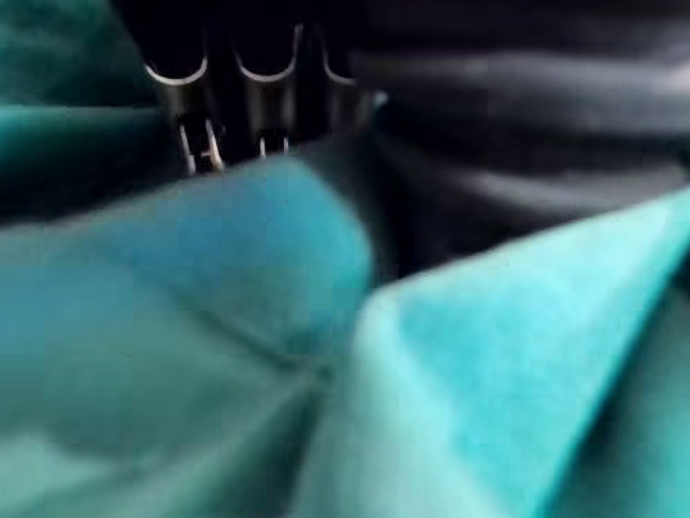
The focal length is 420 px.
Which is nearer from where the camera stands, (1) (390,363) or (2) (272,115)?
(1) (390,363)

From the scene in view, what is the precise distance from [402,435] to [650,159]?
0.05 meters

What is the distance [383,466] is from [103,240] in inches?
1.82

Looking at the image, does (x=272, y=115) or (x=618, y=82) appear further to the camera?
(x=272, y=115)

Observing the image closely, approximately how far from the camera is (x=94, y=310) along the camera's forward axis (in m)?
0.05

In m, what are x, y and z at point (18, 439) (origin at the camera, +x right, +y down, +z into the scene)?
(-0.040, 0.022, 0.049)

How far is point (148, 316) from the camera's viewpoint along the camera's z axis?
0.05 metres

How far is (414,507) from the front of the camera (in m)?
0.04

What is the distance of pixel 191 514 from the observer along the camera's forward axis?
1.87 inches

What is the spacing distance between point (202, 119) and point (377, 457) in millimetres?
60

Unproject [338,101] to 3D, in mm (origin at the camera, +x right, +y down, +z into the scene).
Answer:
(-1, -25, 66)

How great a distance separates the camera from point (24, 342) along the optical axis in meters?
0.05

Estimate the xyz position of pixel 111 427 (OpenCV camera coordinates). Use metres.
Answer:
(-0.029, 0.021, 0.051)

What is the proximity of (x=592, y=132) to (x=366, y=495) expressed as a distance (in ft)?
0.16

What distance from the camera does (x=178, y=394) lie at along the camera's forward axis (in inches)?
2.05

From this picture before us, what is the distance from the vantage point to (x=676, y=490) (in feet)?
0.15

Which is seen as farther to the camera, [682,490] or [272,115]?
[272,115]

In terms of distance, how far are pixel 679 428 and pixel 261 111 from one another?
0.07 meters

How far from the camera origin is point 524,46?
50 millimetres

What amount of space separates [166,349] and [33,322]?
18mm

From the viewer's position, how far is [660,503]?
4.5 centimetres
